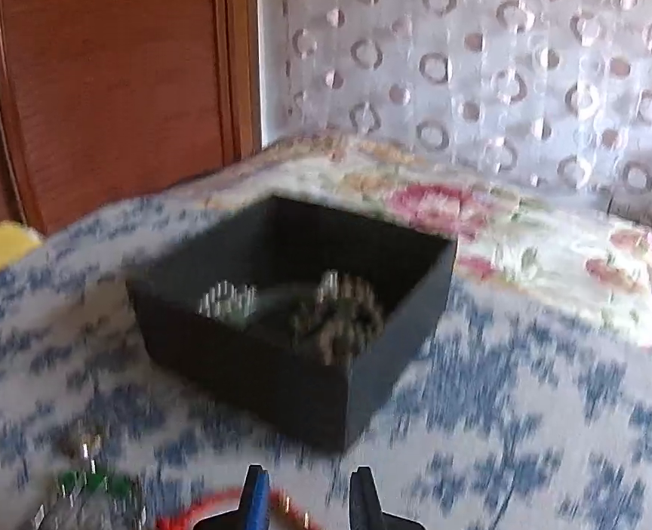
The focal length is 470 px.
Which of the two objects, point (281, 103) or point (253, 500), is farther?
point (281, 103)

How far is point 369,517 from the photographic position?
8.8 centimetres

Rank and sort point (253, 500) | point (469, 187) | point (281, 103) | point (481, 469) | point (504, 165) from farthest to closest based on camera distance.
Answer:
point (281, 103) → point (504, 165) → point (469, 187) → point (481, 469) → point (253, 500)

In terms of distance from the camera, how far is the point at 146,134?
3.653 feet

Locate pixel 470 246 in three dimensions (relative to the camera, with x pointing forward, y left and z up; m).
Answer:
(0.983, -0.312, 0.049)

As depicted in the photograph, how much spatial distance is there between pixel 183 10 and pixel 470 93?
1281 mm

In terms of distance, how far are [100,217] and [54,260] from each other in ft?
0.277

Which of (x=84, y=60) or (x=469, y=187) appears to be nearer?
(x=84, y=60)

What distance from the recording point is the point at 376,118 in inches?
85.16

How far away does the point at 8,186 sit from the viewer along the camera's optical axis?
81.4cm

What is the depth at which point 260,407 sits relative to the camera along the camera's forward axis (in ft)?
0.664

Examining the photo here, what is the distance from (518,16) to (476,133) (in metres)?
0.588

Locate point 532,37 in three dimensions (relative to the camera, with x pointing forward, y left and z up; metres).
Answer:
(1.654, -0.847, 1.000)

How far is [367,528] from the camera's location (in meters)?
0.085

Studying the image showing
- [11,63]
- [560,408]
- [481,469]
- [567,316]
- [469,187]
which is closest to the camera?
[481,469]

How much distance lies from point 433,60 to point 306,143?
0.891m

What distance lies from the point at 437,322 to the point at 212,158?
4.067ft

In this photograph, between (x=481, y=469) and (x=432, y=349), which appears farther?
(x=432, y=349)

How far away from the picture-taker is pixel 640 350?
25.8 cm

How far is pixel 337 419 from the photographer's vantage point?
177 mm

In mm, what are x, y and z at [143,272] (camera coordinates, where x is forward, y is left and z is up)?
(227, 93, -1)

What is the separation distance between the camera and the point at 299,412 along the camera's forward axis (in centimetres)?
18.8

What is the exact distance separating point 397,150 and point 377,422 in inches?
53.73
